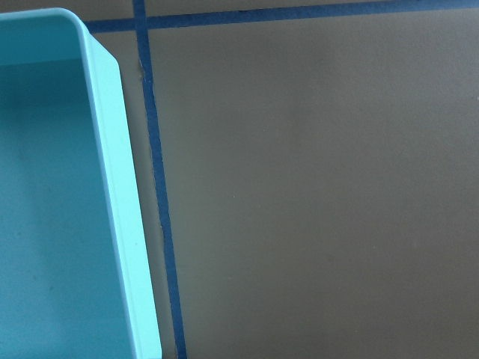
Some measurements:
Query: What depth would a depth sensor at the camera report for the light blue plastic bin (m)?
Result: 0.335 metres
